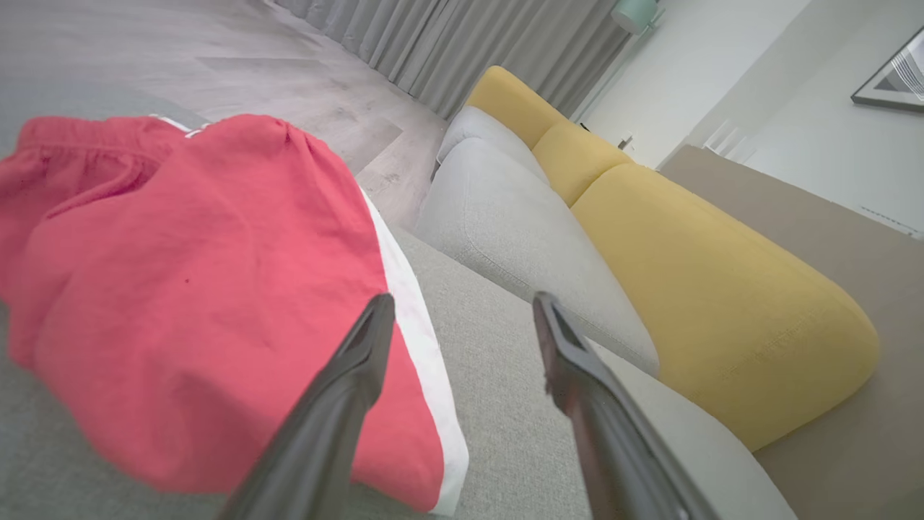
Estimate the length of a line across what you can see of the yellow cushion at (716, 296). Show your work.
True span ≈ 41.0 cm
Endpoints: (660, 370), (763, 236)
Apparent span = sqrt((763 - 660)^2 + (370 - 236)^2) = 169 px
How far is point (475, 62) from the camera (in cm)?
315.1
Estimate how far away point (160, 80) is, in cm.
101.6
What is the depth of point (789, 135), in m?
1.493
